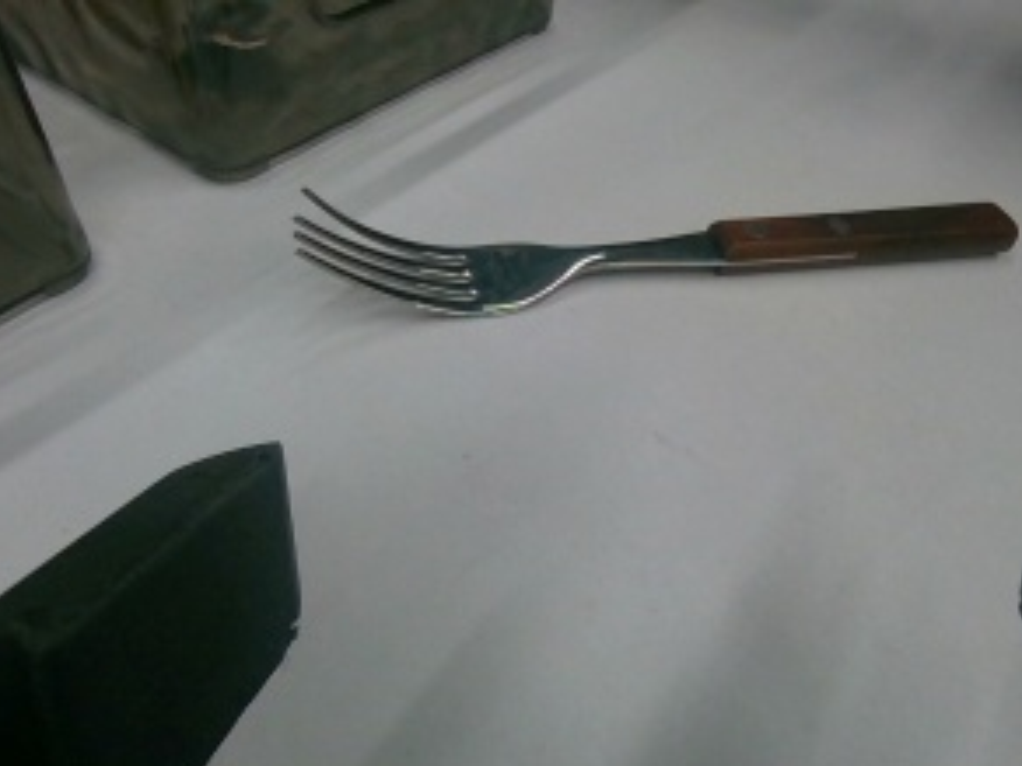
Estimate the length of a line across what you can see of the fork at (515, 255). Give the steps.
Actual size ≈ 16.0 cm
Edges: (298, 251), (882, 263)
Size in pixels = √((882 - 298)² + (263 - 251)²) = 584 px
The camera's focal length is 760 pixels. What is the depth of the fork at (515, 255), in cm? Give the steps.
Distance from the camera = focal length × actual size / size in pixels = 760 × 16.0 / 584 = 20.8 cm
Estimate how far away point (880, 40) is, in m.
0.324
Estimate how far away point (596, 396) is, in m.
0.170
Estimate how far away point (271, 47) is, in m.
0.181
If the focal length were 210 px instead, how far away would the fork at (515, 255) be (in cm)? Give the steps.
Distance from the camera = focal length × actual size / size in pixels = 210 × 16.0 / 584 = 5.8 cm
